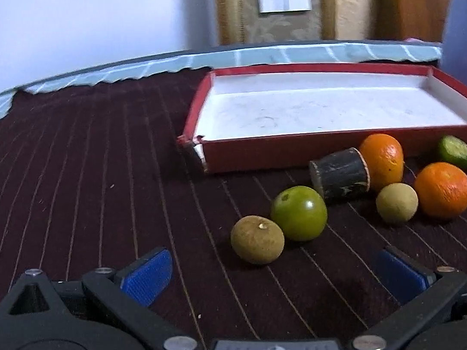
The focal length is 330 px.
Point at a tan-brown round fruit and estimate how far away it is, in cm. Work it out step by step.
Position in the image: (256, 236)
Edges: (231, 231), (282, 248)
Apparent size = sqrt((282 - 231)^2 + (248 - 231)^2) = 54 px
Physical size: about 3.0 cm
Depth = focal length * physical size / apparent size = 330 * 3.0 / 54 = 18.3 cm
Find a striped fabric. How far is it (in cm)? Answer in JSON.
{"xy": [81, 180], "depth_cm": 25.7}
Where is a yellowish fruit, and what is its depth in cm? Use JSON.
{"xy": [397, 201], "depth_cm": 19.8}
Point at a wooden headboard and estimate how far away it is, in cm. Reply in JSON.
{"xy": [413, 5], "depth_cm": 102.1}
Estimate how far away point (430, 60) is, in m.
0.54
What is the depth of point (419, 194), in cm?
20.6
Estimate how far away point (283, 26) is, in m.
0.93
